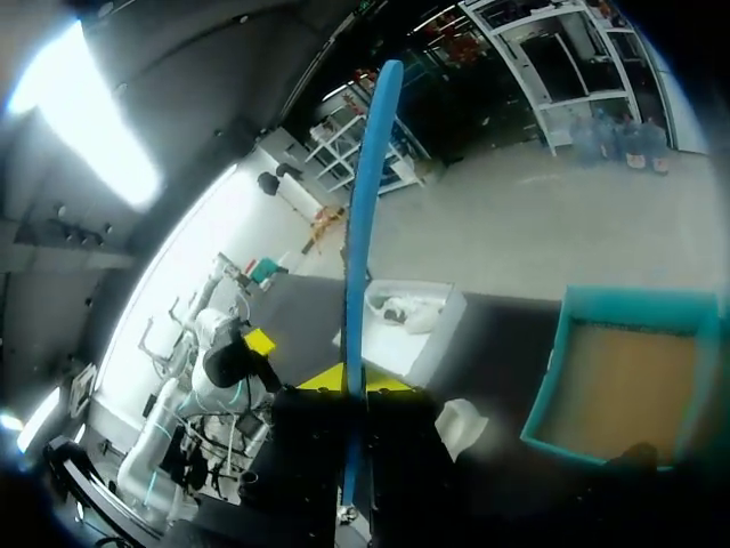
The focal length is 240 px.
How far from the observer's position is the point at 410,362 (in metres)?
0.675

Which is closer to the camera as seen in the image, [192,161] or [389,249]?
[389,249]

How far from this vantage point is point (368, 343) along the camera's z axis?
0.858 metres

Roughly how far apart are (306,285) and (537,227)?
1.893 m

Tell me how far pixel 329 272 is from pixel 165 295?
311.3 centimetres

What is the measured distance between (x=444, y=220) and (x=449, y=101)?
292.9cm

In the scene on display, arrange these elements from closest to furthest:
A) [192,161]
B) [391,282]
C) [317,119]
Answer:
[391,282]
[192,161]
[317,119]

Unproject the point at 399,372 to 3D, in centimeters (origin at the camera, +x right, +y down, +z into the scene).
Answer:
(10.6, 23.8, 56.0)

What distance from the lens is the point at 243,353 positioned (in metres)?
0.338

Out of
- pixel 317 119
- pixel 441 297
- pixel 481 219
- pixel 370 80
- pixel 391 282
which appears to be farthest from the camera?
pixel 317 119

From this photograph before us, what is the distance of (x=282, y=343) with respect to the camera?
1.388m

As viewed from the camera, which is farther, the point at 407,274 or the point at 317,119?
the point at 317,119

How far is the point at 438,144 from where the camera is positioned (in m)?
3.651

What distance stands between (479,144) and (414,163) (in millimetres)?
1183

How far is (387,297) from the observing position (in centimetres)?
82.4

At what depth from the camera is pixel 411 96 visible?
3733 millimetres

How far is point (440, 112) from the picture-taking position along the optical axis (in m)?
3.743

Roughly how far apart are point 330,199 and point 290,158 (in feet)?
4.363

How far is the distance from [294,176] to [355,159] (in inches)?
55.96

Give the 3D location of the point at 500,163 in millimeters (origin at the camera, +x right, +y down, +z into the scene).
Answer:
(1784, -1411, 2383)

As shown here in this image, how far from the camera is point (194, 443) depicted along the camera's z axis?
1.389 metres

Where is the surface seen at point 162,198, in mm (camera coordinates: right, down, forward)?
(-3749, -1516, 3329)

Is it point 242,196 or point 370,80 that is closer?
point 370,80
